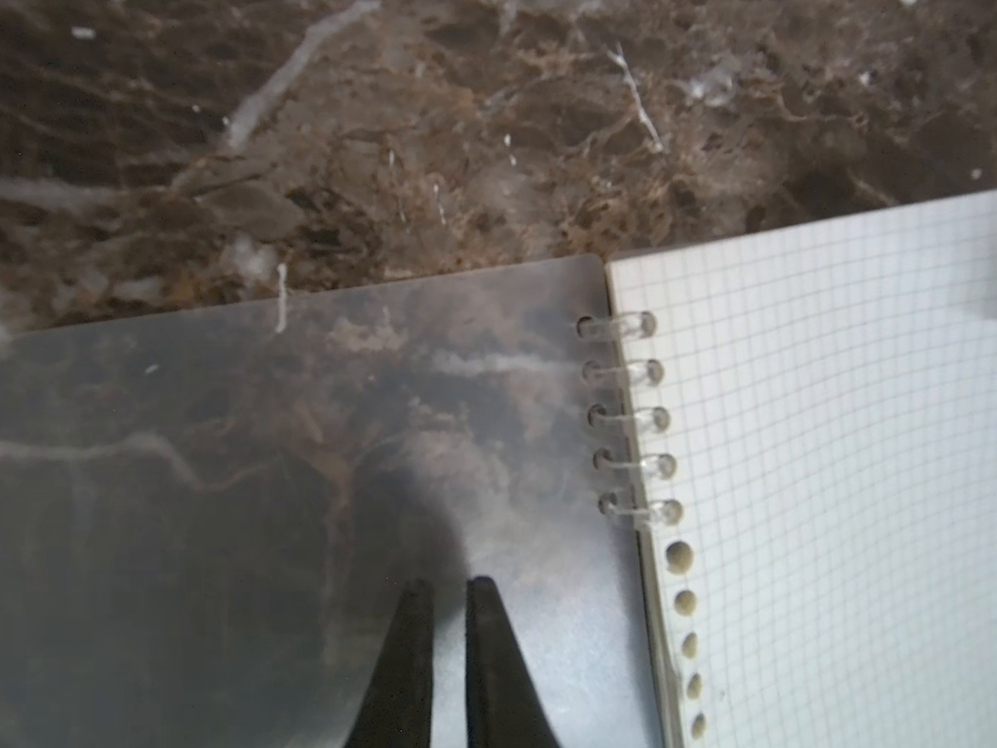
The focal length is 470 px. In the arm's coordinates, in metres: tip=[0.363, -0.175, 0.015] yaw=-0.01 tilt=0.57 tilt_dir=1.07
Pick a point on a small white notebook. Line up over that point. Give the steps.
Small white notebook: at (884, 354)
Going straight down, the gripper lands at: (441, 591)
Offset right in the image ≈ 0.127 m
Offset up in the image ≈ 0.046 m
Image right, in the arm's axes = (cos(yaw), sin(yaw)) = (cos(-0.01), sin(-0.01)) = (1.000, -0.010)
Image up, in the arm's axes = (-sin(yaw), cos(yaw)) = (0.010, 1.000)
Move = offset right × image right + offset up × image up = 0.127 × (1.000, -0.010) + 0.046 × (0.010, 1.000) = (0.127, 0.045) m
New position = tip + move = (0.363, -0.175) + (0.127, 0.045) = (0.490, -0.130) m
Distance to move = √(0.127² + 0.045²) = 0.135 m
Lined up to begin with (within 0.02 m)? 0.135 ≥ 0.02, so no
